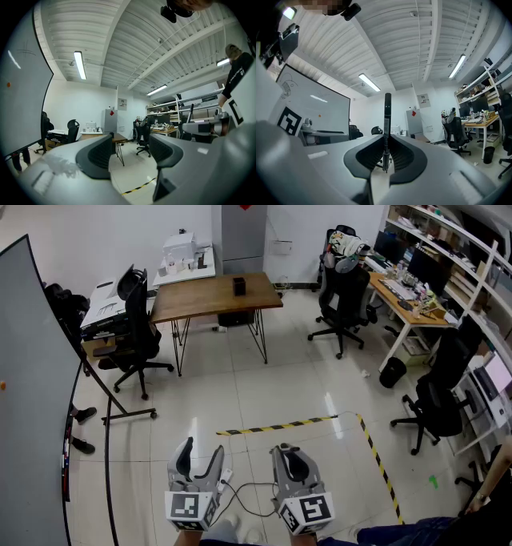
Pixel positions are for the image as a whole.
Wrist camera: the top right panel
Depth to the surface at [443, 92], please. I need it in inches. 88.8
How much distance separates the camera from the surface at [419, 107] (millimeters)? 2360
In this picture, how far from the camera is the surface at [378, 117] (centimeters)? 317.3
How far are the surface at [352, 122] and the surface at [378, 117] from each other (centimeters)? 189.9
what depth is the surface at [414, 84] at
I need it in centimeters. 268.3
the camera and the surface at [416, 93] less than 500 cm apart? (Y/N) Y
